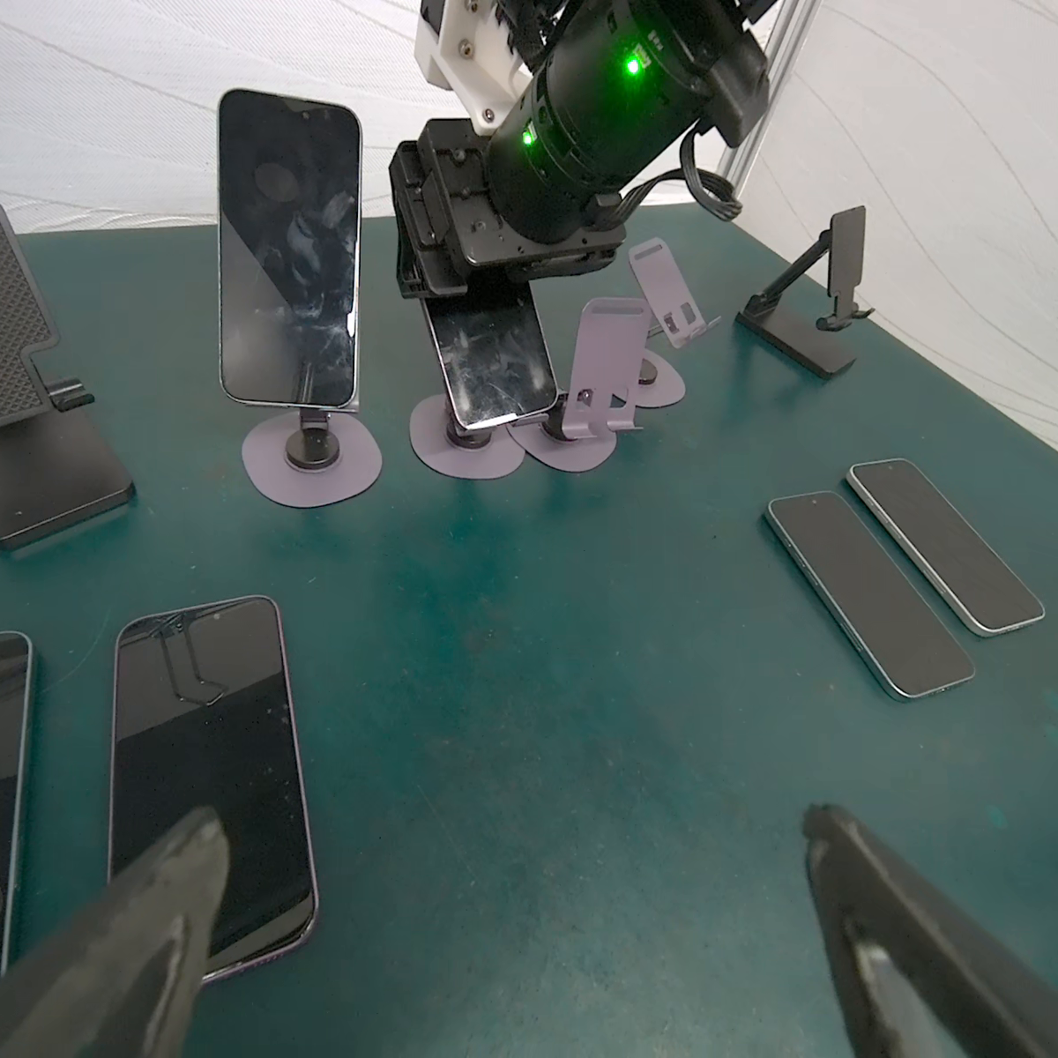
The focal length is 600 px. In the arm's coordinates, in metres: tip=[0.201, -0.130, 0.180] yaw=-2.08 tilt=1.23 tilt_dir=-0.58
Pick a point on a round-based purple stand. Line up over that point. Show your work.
Round-based purple stand: pixel (291, 487)
Spot straight below the gripper: (413, 1003)
Offset right in the image: about -0.099 m
Offset up in the image: about 0.235 m
Image right, in the arm's axes = (cos(yaw), sin(yaw)) = (cos(-2.08), sin(-2.08)) = (-0.487, -0.873)
Image up, in the arm's axes = (-sin(yaw), cos(yaw)) = (0.873, -0.487)
Move = offset right * image right + offset up * image up = -0.099 * (-0.487, -0.873) + 0.235 * (0.873, -0.487) = (0.253, -0.028) m
Goal = tip + move = (0.201, -0.130) + (0.253, -0.028) = (0.454, -0.158) m
Distance to move = sqrt(0.253^2 + (-0.028)^2) = 0.255 m
Lined up to begin with (within 0.02 m)? 0.255 >= 0.02, so no
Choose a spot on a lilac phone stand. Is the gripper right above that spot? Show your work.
Lilac phone stand: pixel (614, 372)
Spot straight below the gripper: (413, 1003)
Offset right in the image: about 0.097 m
Offset up in the image: about 0.310 m
Image right, in the arm's axes = (cos(yaw), sin(yaw)) = (cos(-2.08), sin(-2.08)) = (-0.487, -0.873)
Image up, in the arm's axes = (-sin(yaw), cos(yaw)) = (0.873, -0.487)
Move = offset right * image right + offset up * image up = 0.097 * (-0.487, -0.873) + 0.310 * (0.873, -0.487) = (0.223, -0.236) m
Goal = tip + move = (0.201, -0.130) + (0.223, -0.236) = (0.424, -0.366) m
Distance to move = sqrt(0.223^2 + (-0.236)^2) = 0.325 m
Lined up (within 0.02 m)? 0.325 >= 0.02, so no
